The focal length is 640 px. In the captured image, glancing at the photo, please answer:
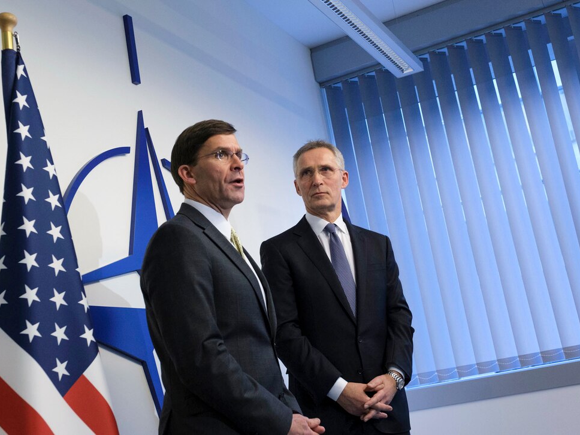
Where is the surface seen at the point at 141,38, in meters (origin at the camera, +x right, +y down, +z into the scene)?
(-0.73, -0.88, 3.14)

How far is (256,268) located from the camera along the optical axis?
203 cm

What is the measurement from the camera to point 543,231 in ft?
13.1

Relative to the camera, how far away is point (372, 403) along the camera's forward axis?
2.31 meters

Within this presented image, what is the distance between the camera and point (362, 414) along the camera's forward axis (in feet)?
7.70

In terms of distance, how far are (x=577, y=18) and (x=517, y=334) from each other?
6.76ft

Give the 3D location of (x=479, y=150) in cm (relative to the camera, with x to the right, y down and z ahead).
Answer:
(125, -45, 425)

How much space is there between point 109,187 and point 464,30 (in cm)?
284

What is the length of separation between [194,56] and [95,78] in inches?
34.3

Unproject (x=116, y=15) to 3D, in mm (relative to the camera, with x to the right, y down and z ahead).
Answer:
(-812, -944, 3006)

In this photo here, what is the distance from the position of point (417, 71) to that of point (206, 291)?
9.69 feet

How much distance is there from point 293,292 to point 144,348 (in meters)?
0.64

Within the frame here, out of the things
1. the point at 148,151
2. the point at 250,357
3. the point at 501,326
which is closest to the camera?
the point at 250,357

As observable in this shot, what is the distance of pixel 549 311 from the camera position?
13.0ft

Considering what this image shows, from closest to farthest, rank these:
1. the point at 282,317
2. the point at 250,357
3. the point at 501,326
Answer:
the point at 250,357, the point at 282,317, the point at 501,326

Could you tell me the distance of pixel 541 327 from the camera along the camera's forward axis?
3922 mm

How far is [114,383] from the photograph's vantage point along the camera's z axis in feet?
7.95

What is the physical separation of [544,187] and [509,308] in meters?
0.80

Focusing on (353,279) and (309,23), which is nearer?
(353,279)

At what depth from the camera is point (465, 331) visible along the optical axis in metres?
4.14

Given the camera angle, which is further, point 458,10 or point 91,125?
point 458,10

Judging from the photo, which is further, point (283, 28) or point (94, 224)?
point (283, 28)

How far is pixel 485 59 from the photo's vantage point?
4.39 meters
